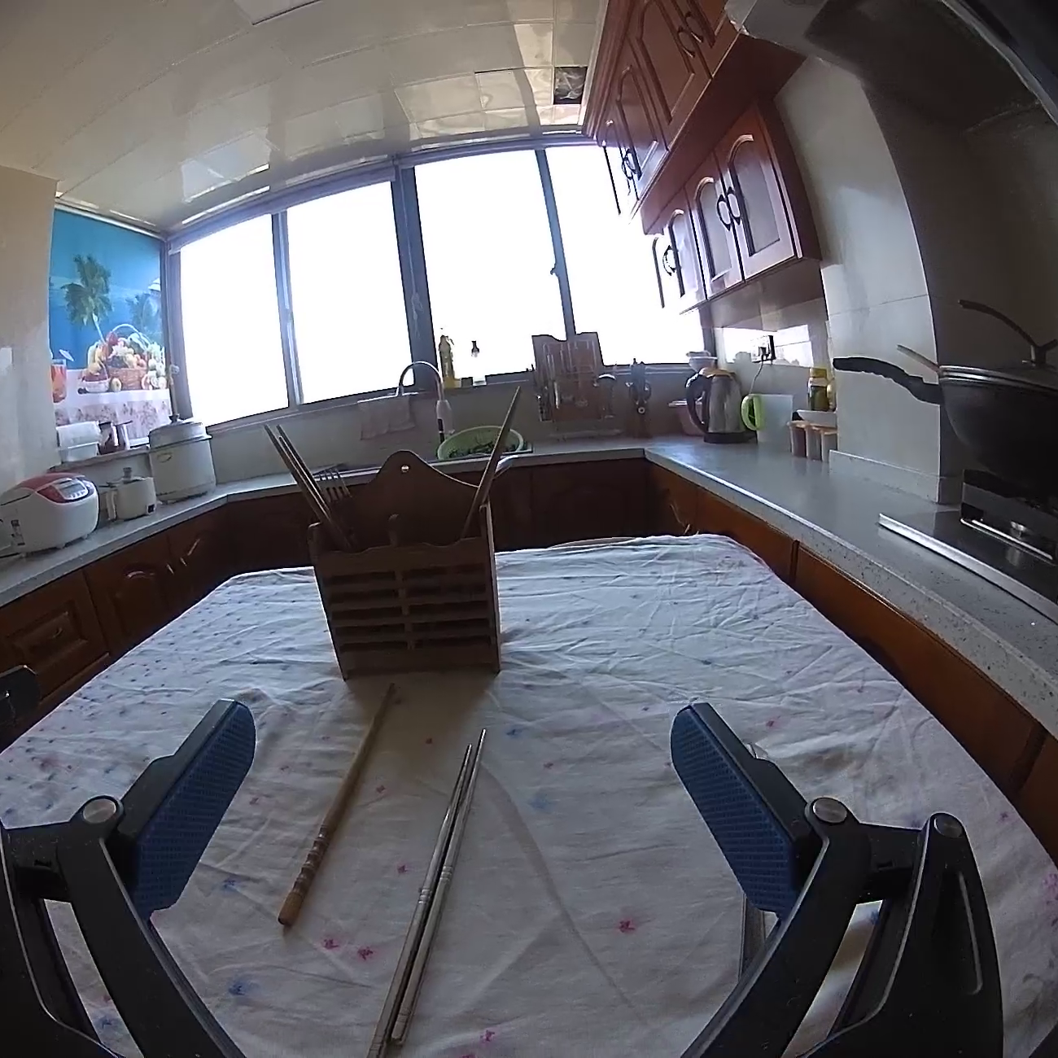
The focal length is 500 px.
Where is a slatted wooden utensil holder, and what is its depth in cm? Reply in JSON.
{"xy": [415, 603], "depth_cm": 40.6}
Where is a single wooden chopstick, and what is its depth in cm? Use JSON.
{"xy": [338, 804], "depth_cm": 27.1}
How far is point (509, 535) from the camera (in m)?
1.577
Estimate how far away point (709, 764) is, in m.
0.087
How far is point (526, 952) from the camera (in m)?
0.166
